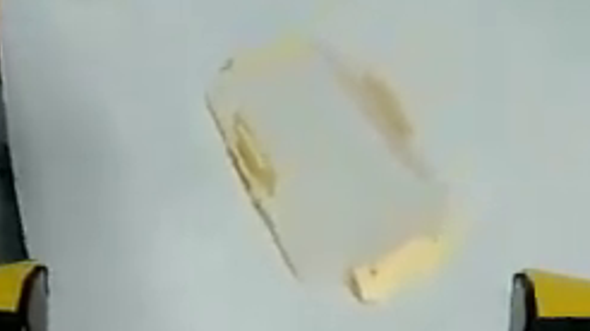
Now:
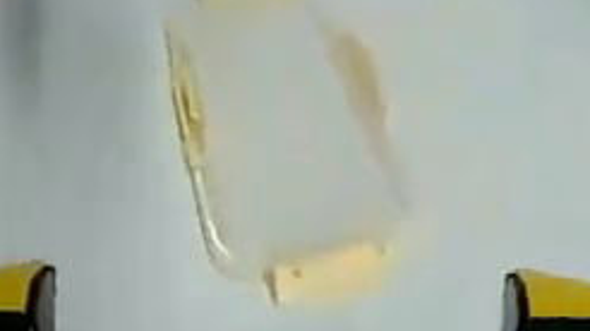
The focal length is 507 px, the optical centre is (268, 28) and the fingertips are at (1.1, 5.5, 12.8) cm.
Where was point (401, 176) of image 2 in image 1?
[437, 179]
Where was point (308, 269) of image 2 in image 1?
[382, 267]
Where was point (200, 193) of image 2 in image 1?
[275, 226]
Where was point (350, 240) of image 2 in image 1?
[409, 238]
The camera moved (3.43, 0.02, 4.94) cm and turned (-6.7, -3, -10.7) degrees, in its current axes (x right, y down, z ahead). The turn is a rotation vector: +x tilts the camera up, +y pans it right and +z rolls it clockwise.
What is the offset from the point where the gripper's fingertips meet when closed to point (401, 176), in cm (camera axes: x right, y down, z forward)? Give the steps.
Same point in image 1: (437, 179)
Lens distortion: too large to triangulate
Estimated depth ≈ 26.0 cm
Right of the camera ≈ 7.2 cm
Down from the camera ≈ 8.0 cm
Offset = (right, down, depth) - fingertips = (7.2, 8.0, 26.0) - (1.1, 5.5, 12.8) = (6.1, 2.5, 13.2) cm
Is that point where the fingertips would close? no
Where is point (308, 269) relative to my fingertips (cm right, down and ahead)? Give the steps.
Same point in image 1: (382, 267)
Lens distortion: too large to triangulate
Estimated depth ≈ 21.2 cm
Right of the camera ≈ 1.8 cm
Down from the camera ≈ 11.0 cm
Offset = (right, down, depth) - fingertips = (1.8, 11.0, 21.2) - (1.1, 5.5, 12.8) = (0.7, 5.5, 8.4) cm
Is that point where the fingertips would close? no
